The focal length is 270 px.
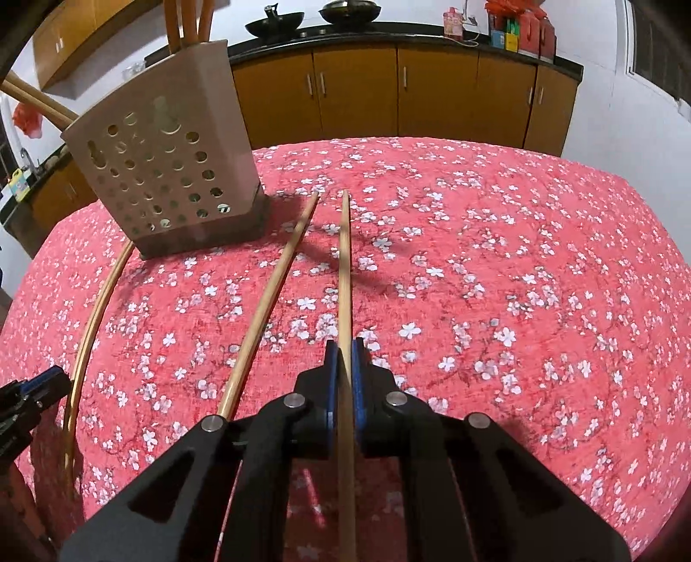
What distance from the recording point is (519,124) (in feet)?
3.59

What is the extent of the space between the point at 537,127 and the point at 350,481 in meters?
1.81

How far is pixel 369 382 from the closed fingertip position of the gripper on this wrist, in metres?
0.04

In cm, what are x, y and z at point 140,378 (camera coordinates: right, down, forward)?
(-13.1, 6.3, 12.5)

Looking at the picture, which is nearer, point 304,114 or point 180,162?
point 180,162

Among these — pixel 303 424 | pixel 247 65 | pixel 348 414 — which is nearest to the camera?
pixel 303 424

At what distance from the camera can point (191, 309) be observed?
0.16 m

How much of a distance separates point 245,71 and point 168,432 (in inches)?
53.42

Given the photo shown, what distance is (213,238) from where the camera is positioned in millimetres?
189

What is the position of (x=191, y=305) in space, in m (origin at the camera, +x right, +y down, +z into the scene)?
(-0.103, 0.017, 0.158)

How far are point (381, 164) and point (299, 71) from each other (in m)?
1.10

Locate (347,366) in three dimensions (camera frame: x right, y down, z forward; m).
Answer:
(0.001, 0.040, 0.120)

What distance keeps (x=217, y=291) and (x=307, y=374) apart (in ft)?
0.34

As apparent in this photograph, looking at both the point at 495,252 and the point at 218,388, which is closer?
the point at 218,388

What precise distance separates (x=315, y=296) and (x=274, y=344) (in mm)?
37

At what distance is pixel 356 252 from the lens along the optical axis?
0.17m

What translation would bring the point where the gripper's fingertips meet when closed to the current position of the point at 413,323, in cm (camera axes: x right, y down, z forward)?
(3.6, -1.3, 1.0)

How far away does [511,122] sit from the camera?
3.591 feet

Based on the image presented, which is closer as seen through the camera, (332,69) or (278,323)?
(278,323)

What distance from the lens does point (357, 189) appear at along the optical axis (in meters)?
0.22

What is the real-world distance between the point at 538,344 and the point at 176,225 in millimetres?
259

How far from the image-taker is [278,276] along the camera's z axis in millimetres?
164

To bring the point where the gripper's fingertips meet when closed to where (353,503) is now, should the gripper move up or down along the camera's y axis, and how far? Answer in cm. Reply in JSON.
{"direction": "down", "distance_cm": 5.7}

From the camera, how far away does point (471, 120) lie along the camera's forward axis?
3.689 feet

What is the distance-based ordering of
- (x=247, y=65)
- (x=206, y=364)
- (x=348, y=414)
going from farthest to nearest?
(x=247, y=65), (x=206, y=364), (x=348, y=414)

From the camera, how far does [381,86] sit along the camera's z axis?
100.5 cm

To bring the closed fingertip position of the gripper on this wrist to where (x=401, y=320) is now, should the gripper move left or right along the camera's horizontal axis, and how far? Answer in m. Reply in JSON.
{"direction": "right", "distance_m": 0.030}
